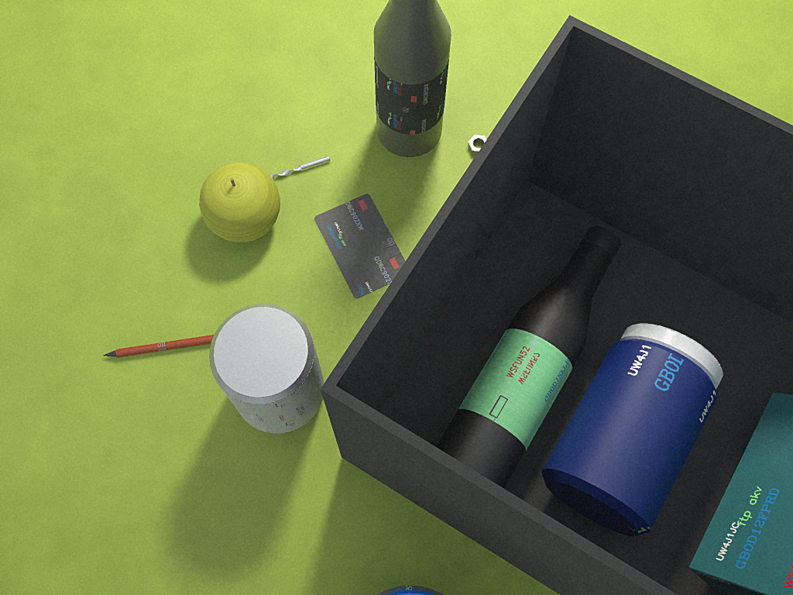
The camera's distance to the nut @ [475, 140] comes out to 79.8 cm.
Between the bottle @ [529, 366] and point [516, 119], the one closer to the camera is point [516, 119].
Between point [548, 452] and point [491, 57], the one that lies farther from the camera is point [491, 57].
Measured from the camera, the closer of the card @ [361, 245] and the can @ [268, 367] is the can.
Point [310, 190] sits 78.5 cm from the camera.
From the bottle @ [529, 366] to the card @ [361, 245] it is 19.2 cm.
